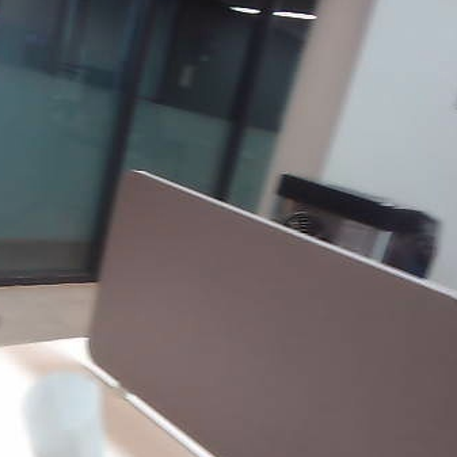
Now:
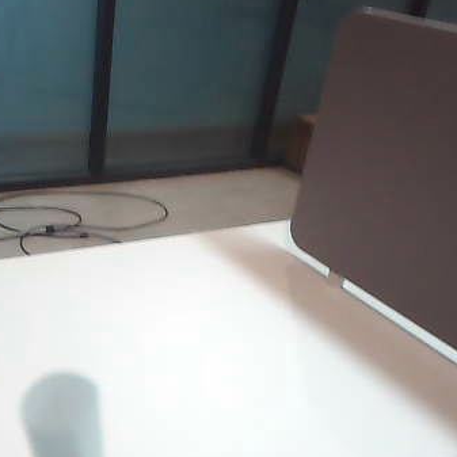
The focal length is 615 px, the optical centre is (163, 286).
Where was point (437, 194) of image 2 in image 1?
[195, 324]
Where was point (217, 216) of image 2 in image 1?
[49, 326]
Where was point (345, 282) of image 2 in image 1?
[128, 395]
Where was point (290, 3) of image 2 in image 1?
[124, 139]
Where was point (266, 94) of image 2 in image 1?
[101, 215]
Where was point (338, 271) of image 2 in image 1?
[123, 385]
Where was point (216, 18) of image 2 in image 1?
[55, 144]
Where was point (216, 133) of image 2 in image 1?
[53, 247]
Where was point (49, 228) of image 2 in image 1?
out of view
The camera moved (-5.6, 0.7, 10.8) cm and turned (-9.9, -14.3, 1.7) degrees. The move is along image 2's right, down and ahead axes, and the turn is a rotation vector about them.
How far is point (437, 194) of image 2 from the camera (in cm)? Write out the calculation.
Same point in image 1: (195, 324)
Lens distortion: small
With the camera's turn undone = (195, 324) rotated by (9.9, 14.3, -1.7) degrees = (355, 213)
Disparity in x = 355 - 437 = -82 px
Pixels from centre = 355 - 163 = 192 px
Depth = (focal length · move right - pixels from centre · move ahead) / disparity = (615 · (-5.6) - 192 · 10.8) / (-82) = (-3444 - 2073.6) / (-82) = -5517.6 / (-82) = 67.3 cm
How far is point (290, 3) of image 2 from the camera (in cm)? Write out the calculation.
Same point in image 1: (124, 139)
Lens distortion: small
With the camera's turn undone = (124, 139) rotated by (9.9, 14.3, -1.7) degrees = (275, 16)
Disparity in x = 275 - 290 = -15 px
Pixels from centre = 275 - 163 = 112 px
Depth = (focal length · move right - pixels from centre · move ahead) / disparity = (615 · (-5.6) - 112 · 10.8) / (-15) = (-3444 - 1209.6) / (-15) = -4653.6 / (-15) = 310.2 cm
